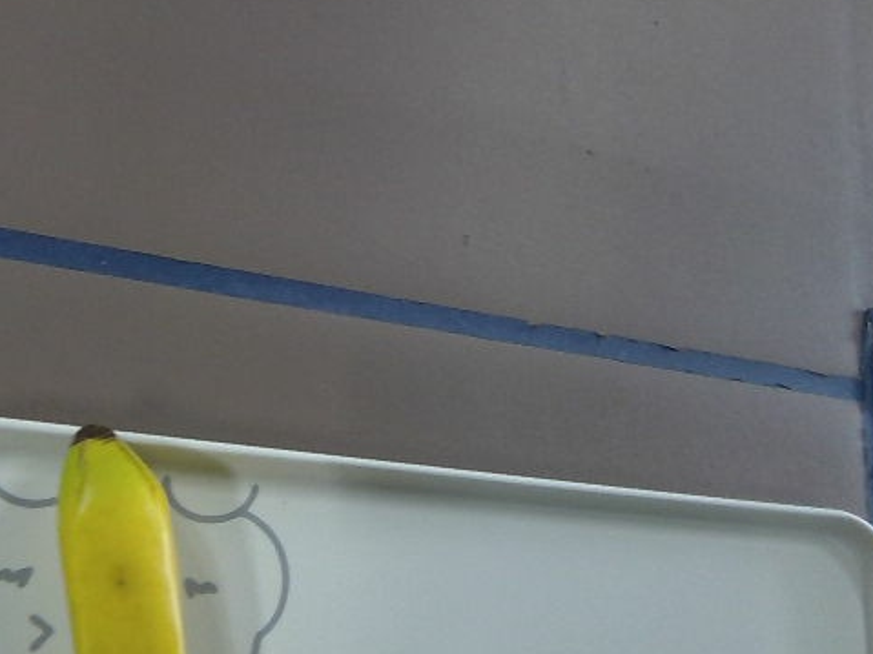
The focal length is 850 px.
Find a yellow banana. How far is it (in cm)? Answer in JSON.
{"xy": [121, 565], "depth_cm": 22.6}
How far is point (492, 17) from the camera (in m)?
0.35
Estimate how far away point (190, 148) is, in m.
0.30
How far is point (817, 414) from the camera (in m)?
0.36
